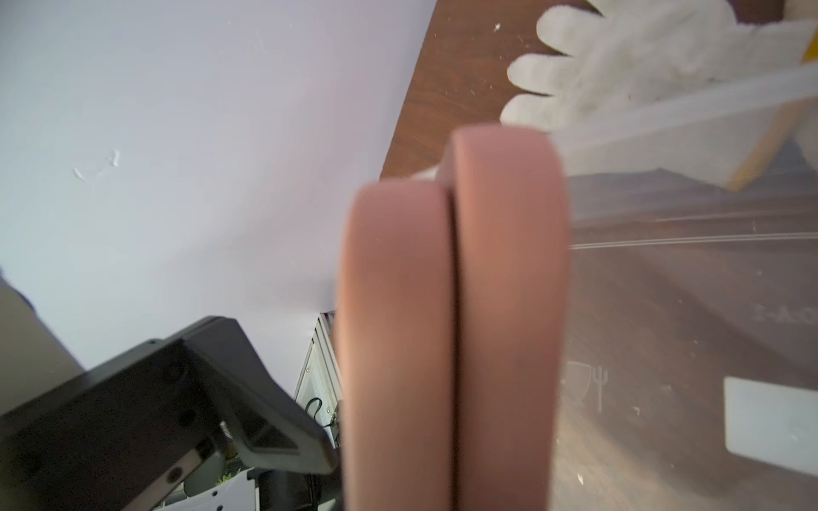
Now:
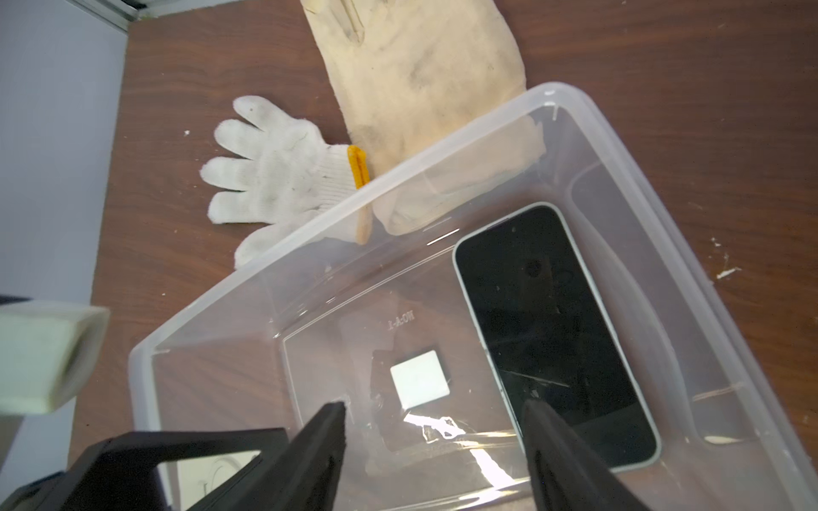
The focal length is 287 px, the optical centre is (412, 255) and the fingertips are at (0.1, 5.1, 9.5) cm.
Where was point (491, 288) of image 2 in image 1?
out of view
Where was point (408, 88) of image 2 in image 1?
out of view
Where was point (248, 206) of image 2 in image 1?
[552, 114]
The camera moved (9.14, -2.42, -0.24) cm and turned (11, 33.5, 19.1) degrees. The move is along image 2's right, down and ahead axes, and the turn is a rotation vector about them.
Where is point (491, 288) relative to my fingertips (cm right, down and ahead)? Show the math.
In image 1: out of view, so can't triangulate
Depth by eye ≈ 18.8 cm
Right of the camera ≈ 5.1 cm
Down from the camera ≈ 2.0 cm
Offset = (right, down, depth) - fingertips = (5.1, 2.0, 18.8) - (0.1, 5.1, 9.5) = (5.0, -3.1, 9.3) cm
Between the fingers? no
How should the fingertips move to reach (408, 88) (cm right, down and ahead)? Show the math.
In image 1: out of view, so can't triangulate
Depth by eye ≈ 21.0 cm
Right of the camera ≈ -0.3 cm
Down from the camera ≈ -11.4 cm
Offset = (right, down, depth) - fingertips = (-0.3, -11.4, 21.0) - (0.1, 5.1, 9.5) = (-0.4, -16.5, 11.5) cm
Between the fingers? no
